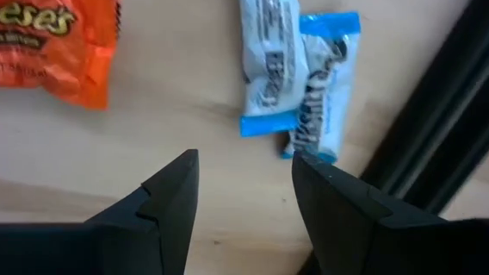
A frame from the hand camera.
(1) Which direction, right or left, in the image should the black frame rail seen at (x=435, y=128) be carried to place it onto the orange candy seen at (x=34, y=28)?
Solution: left
(2) Which side edge of the frame is the orange candy seen at (x=34, y=28) farthest from: left or right?
Solution: right
(3) Which side edge, right or left, could the black frame rail seen at (x=435, y=128) reach with the shorter sideways trip?
Solution: right
(4) If the camera faces along -z, as in OpenGL, which would have the larger z coordinate, the black frame rail seen at (x=435, y=128) or the orange candy seen at (x=34, y=28)?
Solution: the orange candy
